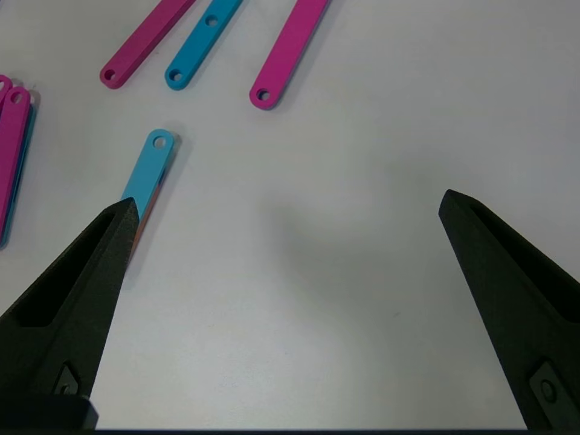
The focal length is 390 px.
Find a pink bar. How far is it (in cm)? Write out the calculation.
Position in the image: (276, 86)
Opposite edges: (274, 44), (300, 57)
Apparent size = sqrt((300 - 274)^2 + (57 - 44)^2) = 29 px
Real size ≈ 2.1 cm
Depth = focal length * real size / apparent size = 390 * 2.1 / 29 = 28.2 cm
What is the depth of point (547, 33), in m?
0.266
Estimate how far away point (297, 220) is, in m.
0.266
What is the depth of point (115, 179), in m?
0.290
